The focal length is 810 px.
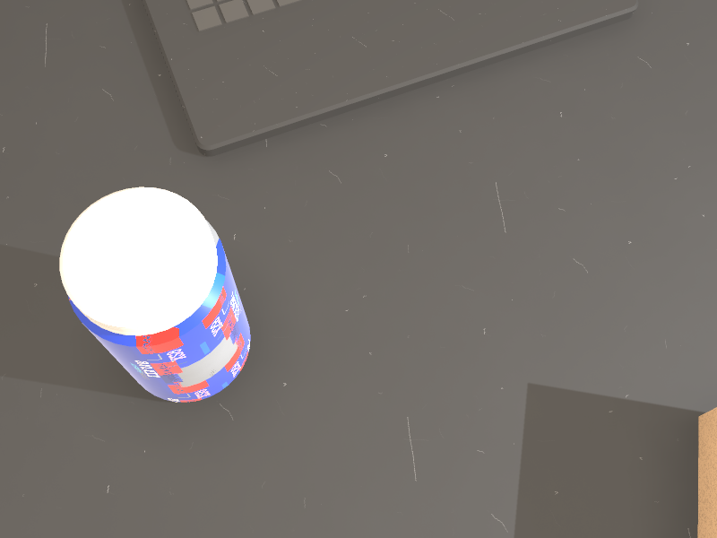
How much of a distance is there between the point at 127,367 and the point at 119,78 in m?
0.229

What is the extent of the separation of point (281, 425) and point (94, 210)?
0.168m

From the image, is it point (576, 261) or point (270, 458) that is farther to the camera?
point (576, 261)

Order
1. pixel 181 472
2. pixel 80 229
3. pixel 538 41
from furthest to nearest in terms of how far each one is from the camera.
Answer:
pixel 538 41 → pixel 181 472 → pixel 80 229

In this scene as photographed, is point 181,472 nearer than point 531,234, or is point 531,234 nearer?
point 181,472

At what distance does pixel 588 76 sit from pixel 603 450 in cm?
25.1

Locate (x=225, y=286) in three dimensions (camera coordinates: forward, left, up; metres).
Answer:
(0.369, 0.061, -0.008)

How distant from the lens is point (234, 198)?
507 mm

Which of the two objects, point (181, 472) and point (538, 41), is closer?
point (181, 472)

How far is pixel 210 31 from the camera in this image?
1.772 ft

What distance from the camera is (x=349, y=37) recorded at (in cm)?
54.1

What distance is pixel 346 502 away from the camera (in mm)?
439

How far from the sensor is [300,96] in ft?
1.714

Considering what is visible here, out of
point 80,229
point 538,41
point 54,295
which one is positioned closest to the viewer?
point 80,229

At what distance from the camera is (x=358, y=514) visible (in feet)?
1.433

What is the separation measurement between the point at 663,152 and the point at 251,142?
0.877 feet

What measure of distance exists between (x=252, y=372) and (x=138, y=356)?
108 mm

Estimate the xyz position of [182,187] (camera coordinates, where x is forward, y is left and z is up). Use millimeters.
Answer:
(509, 111, 51)

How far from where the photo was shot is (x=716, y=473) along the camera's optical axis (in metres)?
0.426

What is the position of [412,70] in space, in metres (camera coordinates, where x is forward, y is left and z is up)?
(0.532, -0.036, 0.131)

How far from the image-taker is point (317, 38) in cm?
54.0

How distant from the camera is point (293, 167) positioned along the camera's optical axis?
516 millimetres

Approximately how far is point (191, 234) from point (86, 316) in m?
0.059
